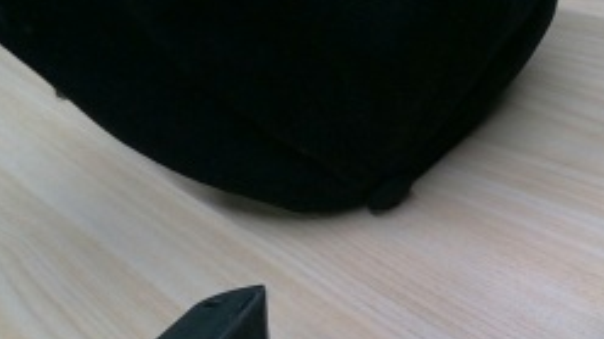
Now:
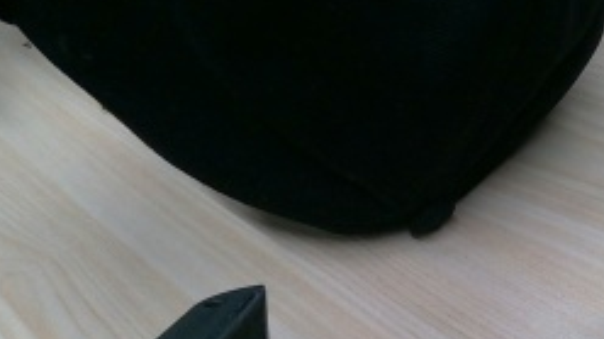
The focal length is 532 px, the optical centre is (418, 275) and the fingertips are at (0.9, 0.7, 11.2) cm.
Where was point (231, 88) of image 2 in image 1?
[177, 60]
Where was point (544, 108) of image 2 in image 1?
[498, 85]
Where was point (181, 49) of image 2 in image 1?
[124, 21]
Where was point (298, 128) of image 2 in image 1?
[247, 100]
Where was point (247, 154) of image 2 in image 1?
[197, 130]
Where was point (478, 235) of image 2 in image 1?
[437, 210]
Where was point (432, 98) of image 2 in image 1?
[382, 70]
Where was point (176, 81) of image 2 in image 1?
[121, 55]
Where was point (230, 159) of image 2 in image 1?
[180, 135]
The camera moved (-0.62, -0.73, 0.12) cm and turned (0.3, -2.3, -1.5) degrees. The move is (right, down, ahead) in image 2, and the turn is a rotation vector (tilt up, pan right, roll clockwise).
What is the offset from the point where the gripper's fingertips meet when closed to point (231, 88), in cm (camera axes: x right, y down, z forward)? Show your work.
Same point in image 1: (177, 60)
Lens distortion: small
With the camera's turn undone = (177, 60) rotated by (-0.3, 2.3, 1.5) degrees = (208, 61)
Disparity in y = 61 - 88 = -27 px
Pixels from centre = 61 - 275 = -214 px
Depth = (focal length · move down - pixels from centre · move ahead) / disparity = (532 · (-0.73) - (-214) · 0.12) / (-27) = (-388.36 - (-25.68)) / (-27) = -362.68 / (-27) = 13.4 cm
Right of the camera = (x - centre x) · depth / focal length = (231 - 418) · 13.4 / 532 = -4.7 cm
Down from the camera = (y - centre y) · depth / focal length = (88 - 275) · 13.4 / 532 = -4.7 cm
From the fingertips = (right, down, depth) - fingertips = (-4.7, -4.7, 13.4) - (0.9, 0.7, 11.2) = (-5.6, -5.4, 2.2) cm
Between the fingers? no
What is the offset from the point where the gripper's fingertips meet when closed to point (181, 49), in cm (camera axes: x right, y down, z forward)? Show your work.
Same point in image 1: (124, 21)
Lens distortion: small
With the camera's turn undone = (124, 21) rotated by (-0.3, 2.3, 1.5) degrees = (158, 22)
Disparity in y = 22 - 49 = -27 px
Pixels from centre = 22 - 275 = -253 px
Depth = (focal length · move down - pixels from centre · move ahead) / disparity = (532 · (-0.73) - (-253) · 0.12) / (-27) = (-388.36 - (-30.36)) / (-27) = -358 / (-27) = 13.3 cm
Right of the camera = (x - centre x) · depth / focal length = (181 - 418) · 13.3 / 532 = -5.9 cm
Down from the camera = (y - centre y) · depth / focal length = (49 - 275) · 13.3 / 532 = -5.7 cm
From the fingertips = (right, down, depth) - fingertips = (-5.9, -5.7, 13.3) - (0.9, 0.7, 11.2) = (-6.8, -6.4, 2.1) cm
Between the fingers? no
